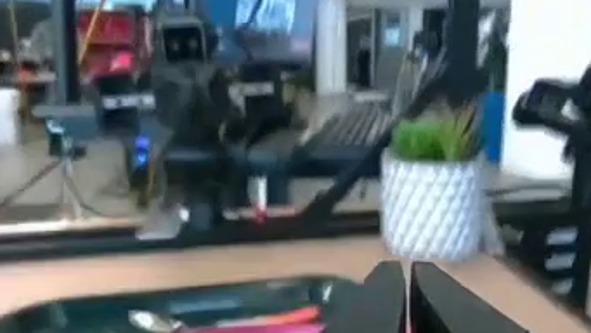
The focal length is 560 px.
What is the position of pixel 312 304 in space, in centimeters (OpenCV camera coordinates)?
(1.9, 14.3, 57.8)

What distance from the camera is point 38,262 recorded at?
0.71m

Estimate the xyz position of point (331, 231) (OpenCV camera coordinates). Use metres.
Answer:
(0.052, 0.090, 0.773)

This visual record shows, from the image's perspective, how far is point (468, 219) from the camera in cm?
66.8

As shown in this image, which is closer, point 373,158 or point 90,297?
point 90,297

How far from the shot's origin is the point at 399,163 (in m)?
0.68

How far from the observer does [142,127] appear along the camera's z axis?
601 millimetres

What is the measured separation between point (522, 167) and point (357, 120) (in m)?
2.72

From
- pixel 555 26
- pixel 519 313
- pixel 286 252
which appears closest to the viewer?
pixel 519 313

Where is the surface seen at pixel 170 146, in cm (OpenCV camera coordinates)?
(-15.5, -2.4, 73.0)

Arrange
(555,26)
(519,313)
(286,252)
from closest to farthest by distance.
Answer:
(519,313), (286,252), (555,26)

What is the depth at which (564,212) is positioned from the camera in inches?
31.96

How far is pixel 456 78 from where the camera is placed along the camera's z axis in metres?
0.71

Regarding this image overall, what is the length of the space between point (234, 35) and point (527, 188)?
0.64 meters

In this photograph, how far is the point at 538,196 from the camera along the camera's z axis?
0.87 m

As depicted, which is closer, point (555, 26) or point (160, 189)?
point (160, 189)

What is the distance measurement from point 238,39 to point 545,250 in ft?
2.36

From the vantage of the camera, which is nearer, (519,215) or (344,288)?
(344,288)

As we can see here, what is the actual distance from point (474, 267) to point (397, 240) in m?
0.10

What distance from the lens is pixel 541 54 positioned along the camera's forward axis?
12.043 feet

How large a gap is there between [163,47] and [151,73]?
1.37 inches

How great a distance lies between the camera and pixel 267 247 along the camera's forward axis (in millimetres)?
742

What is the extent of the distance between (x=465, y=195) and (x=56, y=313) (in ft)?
1.50
